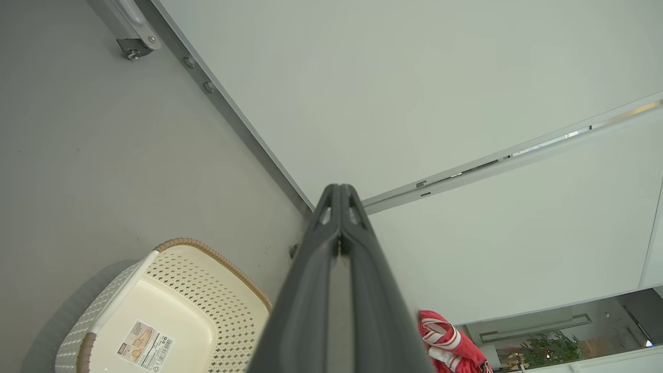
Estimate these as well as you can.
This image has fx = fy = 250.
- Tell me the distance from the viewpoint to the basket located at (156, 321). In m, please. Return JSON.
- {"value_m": 0.444}
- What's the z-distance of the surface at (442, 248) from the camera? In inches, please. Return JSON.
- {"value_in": 41.0}
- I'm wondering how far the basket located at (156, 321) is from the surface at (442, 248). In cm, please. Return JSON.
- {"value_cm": 98.0}
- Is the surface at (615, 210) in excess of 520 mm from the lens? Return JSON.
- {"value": true}
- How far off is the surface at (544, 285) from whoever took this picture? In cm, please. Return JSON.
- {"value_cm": 112.1}
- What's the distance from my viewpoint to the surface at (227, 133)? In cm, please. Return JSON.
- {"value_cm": 81.3}
